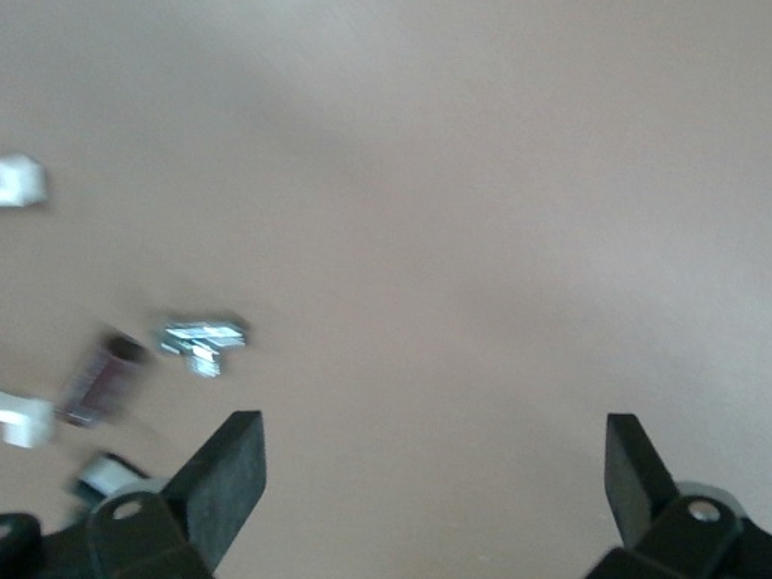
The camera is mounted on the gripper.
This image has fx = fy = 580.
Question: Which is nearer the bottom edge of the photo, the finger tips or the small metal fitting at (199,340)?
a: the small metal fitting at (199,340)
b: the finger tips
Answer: b

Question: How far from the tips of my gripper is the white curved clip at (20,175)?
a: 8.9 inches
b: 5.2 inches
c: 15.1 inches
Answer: c

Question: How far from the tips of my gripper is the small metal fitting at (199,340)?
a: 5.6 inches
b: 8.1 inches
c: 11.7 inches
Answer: c

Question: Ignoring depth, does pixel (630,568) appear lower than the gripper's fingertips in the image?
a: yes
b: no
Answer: a

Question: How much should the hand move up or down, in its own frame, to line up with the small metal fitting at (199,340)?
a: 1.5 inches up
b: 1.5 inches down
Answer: b

